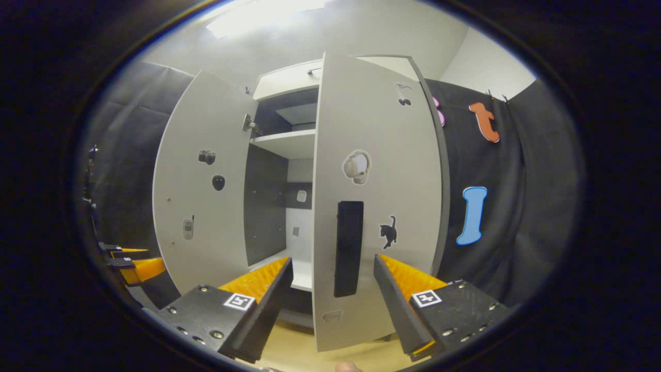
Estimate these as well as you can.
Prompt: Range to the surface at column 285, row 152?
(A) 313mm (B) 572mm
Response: B

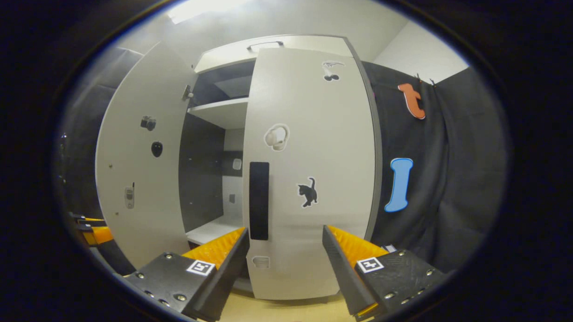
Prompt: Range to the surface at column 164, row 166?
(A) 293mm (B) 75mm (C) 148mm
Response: A

